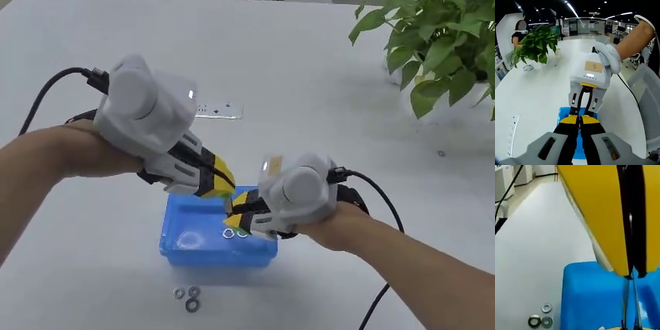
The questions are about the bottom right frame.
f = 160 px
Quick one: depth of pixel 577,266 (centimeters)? 18.7 centimeters
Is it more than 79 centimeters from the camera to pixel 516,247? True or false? False
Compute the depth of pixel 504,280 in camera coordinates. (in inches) 10.2 inches
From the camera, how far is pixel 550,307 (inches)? 8.1 inches
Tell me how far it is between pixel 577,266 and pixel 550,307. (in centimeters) 7.2 centimeters
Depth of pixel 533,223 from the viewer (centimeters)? 40.9 centimeters
